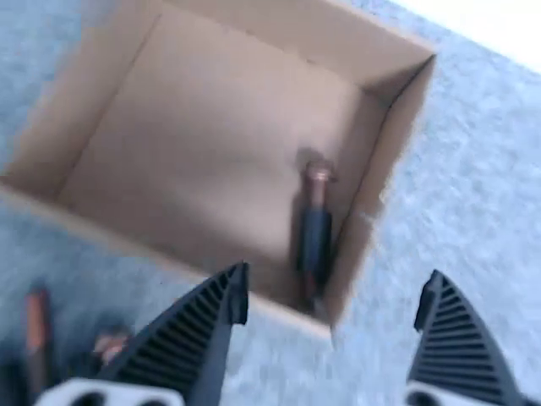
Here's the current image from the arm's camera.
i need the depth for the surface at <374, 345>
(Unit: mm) The camera is 212mm from the surface at <374, 345>.
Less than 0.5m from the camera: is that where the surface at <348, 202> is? Yes.
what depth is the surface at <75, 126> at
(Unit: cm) About 20cm from the camera.
